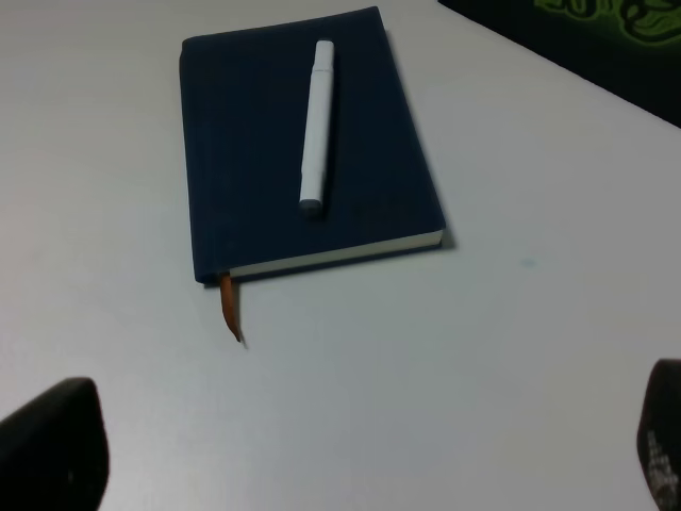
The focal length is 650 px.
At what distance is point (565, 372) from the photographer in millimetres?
362

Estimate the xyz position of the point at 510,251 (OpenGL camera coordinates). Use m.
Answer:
(0.106, 0.000, -0.405)

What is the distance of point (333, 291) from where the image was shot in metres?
0.395

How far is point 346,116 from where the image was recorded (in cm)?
44.9

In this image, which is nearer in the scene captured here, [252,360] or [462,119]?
[252,360]

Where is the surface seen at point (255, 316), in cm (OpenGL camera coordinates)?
(-5.0, -3.9, -38.8)

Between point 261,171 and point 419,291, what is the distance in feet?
0.430

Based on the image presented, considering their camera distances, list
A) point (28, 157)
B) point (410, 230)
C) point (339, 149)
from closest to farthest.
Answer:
point (410, 230), point (339, 149), point (28, 157)

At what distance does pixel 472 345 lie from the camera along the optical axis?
372mm

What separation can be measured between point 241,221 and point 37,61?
0.244 meters

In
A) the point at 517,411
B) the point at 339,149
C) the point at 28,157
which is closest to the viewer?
the point at 517,411

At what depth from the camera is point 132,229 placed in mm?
425

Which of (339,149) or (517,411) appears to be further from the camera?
(339,149)

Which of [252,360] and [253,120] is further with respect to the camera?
[253,120]

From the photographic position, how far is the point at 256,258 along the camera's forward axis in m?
0.390

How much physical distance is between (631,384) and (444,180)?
0.556 ft

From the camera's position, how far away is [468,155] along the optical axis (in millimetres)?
446

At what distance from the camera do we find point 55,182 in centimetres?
44.8

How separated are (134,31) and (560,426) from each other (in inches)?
17.01

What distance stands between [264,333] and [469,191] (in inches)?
6.51

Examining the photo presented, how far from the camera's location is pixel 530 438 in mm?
344

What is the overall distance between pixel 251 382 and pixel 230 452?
0.129 feet

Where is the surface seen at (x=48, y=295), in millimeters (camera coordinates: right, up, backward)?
(-179, -27, -402)
